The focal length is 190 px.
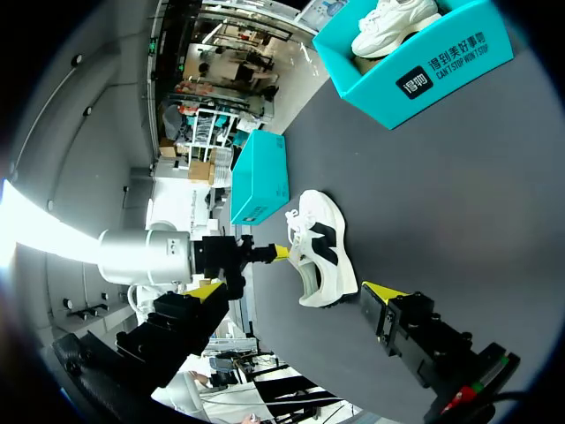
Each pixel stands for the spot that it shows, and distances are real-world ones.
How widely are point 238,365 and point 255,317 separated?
141.9cm

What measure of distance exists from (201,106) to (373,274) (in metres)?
3.585

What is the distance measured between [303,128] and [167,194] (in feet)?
16.371

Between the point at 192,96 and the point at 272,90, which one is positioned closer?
the point at 192,96

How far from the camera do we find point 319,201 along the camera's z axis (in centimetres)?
44.3

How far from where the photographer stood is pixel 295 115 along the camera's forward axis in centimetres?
232.9

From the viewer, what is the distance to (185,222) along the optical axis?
13.846 feet

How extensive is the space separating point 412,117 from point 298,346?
735 mm

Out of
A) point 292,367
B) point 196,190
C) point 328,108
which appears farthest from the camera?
point 196,190

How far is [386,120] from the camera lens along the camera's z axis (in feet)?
0.926

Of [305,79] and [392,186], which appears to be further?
[305,79]

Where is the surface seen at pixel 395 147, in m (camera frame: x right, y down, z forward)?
(0.195, -0.136, 0.301)

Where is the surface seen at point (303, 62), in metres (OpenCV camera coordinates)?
(0.137, -2.519, 2.231)

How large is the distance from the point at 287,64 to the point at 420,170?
12.808 ft

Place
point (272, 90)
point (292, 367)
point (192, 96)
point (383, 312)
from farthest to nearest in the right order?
point (272, 90) > point (192, 96) > point (292, 367) > point (383, 312)

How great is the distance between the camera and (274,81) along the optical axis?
3213 mm

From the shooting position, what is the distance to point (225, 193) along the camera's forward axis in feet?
11.745

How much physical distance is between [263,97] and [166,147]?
110.46 inches

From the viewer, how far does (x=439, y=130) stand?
218mm

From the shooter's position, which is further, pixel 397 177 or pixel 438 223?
pixel 397 177

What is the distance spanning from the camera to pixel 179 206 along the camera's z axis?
13.930 feet

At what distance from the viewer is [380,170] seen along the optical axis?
336 millimetres

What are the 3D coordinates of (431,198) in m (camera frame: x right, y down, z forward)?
(0.223, -0.031, 0.243)
